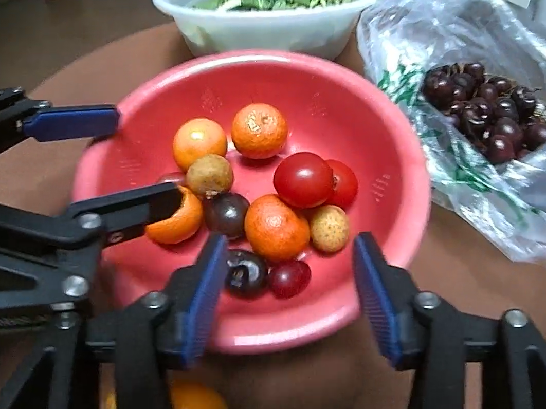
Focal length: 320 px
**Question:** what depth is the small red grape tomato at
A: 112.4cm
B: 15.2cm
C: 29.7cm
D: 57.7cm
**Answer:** B

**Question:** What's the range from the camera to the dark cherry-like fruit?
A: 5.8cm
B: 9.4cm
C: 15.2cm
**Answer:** C

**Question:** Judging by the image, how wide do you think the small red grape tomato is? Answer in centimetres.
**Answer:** 2.2cm

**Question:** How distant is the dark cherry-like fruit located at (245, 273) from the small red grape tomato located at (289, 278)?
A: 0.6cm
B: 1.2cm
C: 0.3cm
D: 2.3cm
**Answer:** D

